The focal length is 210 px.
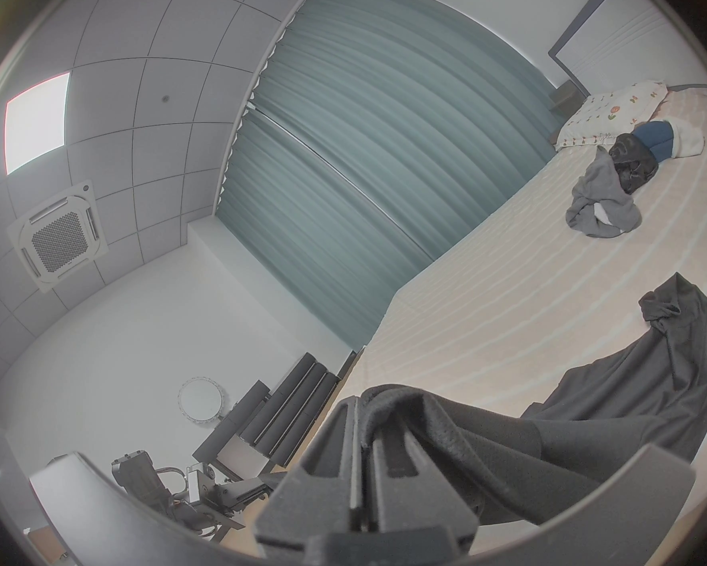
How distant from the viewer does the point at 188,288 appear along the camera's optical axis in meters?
2.279

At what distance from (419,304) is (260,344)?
2.193m

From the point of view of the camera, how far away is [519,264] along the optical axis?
52.7 centimetres

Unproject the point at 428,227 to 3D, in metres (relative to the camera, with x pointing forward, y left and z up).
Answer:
(1.630, -0.616, 0.461)

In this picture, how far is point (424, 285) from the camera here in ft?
3.860

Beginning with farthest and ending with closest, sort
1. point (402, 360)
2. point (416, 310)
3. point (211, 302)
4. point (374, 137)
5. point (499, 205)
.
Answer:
point (211, 302) → point (374, 137) → point (499, 205) → point (416, 310) → point (402, 360)

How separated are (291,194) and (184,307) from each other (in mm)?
1904

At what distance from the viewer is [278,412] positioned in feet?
5.931

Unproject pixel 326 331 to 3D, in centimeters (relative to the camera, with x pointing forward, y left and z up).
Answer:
(270.8, 35.6, -64.7)

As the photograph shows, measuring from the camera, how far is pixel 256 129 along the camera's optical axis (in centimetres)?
180.5

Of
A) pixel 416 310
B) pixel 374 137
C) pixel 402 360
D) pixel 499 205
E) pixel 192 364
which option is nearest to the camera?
pixel 402 360

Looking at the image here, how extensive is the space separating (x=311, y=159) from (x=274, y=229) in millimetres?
954

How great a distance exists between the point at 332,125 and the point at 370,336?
2.267 metres

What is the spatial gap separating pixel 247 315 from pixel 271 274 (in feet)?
2.077

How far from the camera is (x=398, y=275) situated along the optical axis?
1954mm

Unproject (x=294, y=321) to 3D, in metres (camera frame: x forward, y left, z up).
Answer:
(2.537, 0.741, -0.484)

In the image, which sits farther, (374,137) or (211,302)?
(211,302)

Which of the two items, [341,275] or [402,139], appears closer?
[402,139]

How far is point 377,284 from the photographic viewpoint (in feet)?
6.896

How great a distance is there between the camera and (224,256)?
96.40 inches

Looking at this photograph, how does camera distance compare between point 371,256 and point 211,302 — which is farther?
point 211,302

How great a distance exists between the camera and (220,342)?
2194 millimetres

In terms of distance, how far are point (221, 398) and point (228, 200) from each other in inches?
97.03
